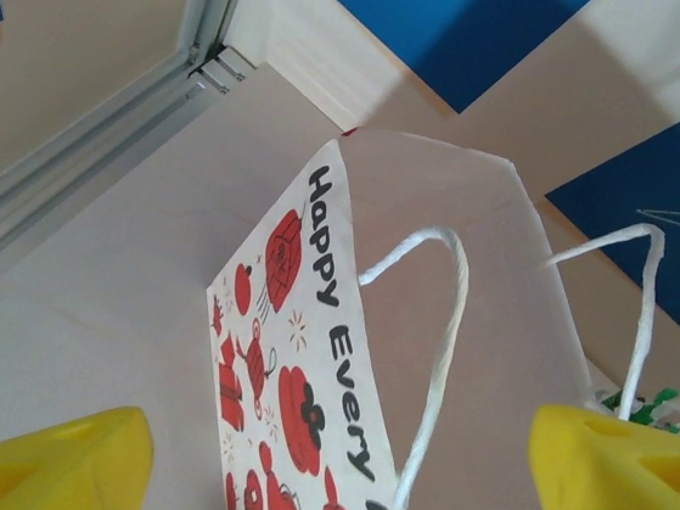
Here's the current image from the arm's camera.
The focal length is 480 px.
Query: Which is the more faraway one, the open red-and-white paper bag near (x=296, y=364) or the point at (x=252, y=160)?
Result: point at (x=252, y=160)
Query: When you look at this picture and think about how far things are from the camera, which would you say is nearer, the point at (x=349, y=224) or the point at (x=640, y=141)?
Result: point at (x=349, y=224)
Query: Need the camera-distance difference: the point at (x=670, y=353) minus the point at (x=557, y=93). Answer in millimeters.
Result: 149
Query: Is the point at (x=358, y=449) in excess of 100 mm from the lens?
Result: Yep.
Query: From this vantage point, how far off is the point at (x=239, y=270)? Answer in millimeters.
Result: 341
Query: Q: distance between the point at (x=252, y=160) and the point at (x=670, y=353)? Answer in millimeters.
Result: 532
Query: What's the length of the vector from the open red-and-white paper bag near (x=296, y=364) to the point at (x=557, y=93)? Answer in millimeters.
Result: 336
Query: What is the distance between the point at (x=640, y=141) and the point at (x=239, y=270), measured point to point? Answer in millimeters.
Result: 355
